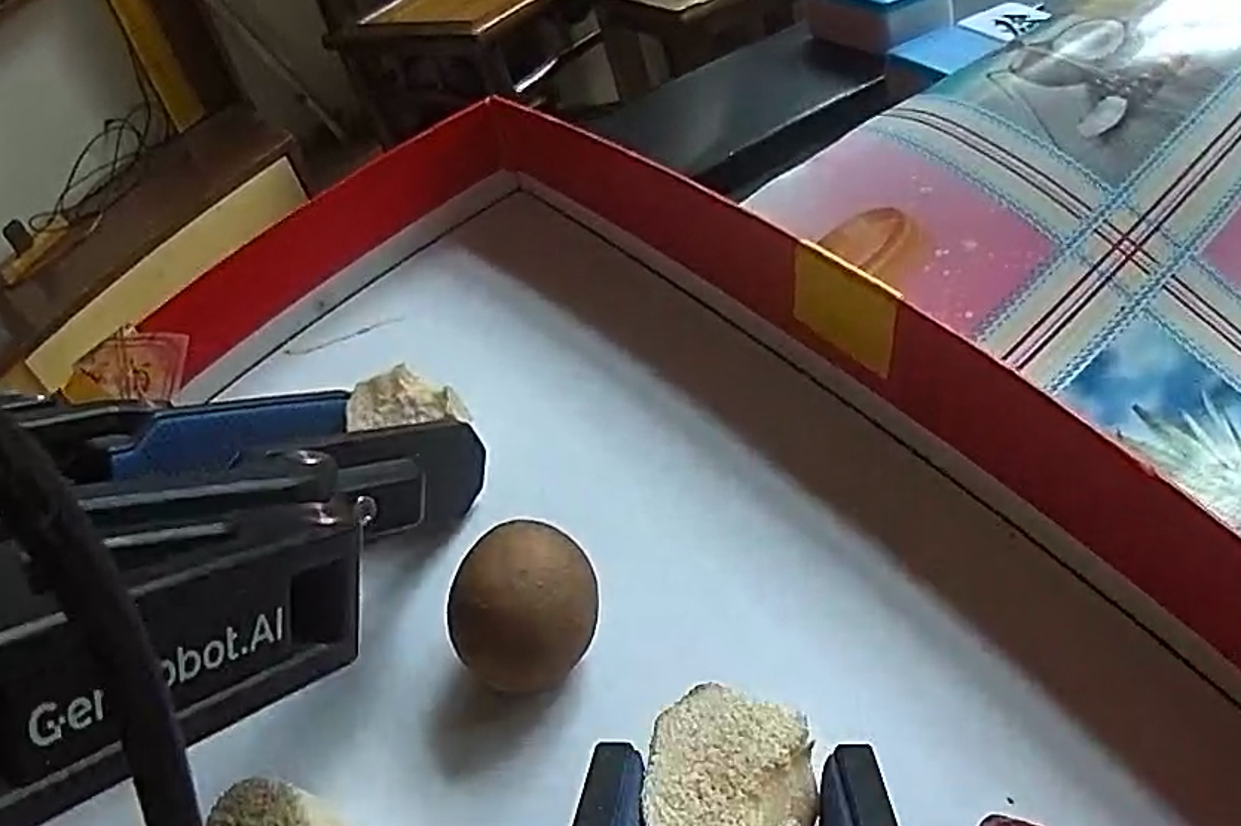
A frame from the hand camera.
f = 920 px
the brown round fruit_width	25 millimeters
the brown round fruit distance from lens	134 millimeters
